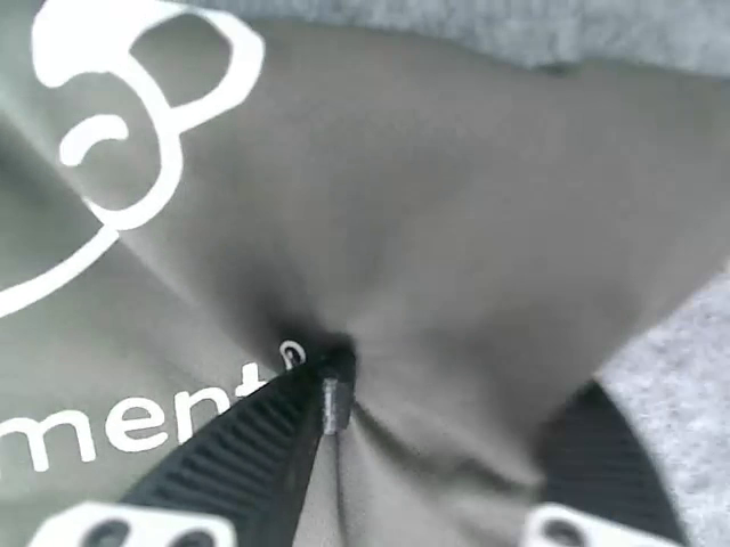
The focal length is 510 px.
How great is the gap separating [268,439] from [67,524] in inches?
1.37

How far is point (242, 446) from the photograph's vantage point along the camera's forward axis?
96mm

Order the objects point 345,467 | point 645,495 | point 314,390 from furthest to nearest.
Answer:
point 345,467
point 314,390
point 645,495

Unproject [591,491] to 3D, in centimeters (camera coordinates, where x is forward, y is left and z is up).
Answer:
(8.3, -3.5, -3.5)

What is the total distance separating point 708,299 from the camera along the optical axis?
110 millimetres

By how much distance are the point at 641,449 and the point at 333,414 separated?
6.3cm

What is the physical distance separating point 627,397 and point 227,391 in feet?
0.325

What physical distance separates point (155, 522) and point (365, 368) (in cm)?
6.3

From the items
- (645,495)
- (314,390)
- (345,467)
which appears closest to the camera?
(645,495)

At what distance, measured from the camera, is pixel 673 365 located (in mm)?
119

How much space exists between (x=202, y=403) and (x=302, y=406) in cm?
4.0

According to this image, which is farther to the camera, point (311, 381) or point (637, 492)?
point (311, 381)

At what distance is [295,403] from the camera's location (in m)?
0.108

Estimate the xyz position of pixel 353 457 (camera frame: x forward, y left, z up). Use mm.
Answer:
(133, 6, -48)

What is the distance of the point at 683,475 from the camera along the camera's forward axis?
0.450 ft

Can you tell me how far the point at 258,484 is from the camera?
0.289 feet

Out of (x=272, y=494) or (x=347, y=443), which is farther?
(x=347, y=443)

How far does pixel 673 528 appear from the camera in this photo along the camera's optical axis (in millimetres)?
76

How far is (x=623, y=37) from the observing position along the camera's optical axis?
84 millimetres

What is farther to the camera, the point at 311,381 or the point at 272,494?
the point at 311,381

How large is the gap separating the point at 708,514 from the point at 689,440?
0.034 m

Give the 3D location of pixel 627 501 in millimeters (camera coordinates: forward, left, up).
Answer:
(81, -39, -36)

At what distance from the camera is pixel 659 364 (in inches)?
4.65
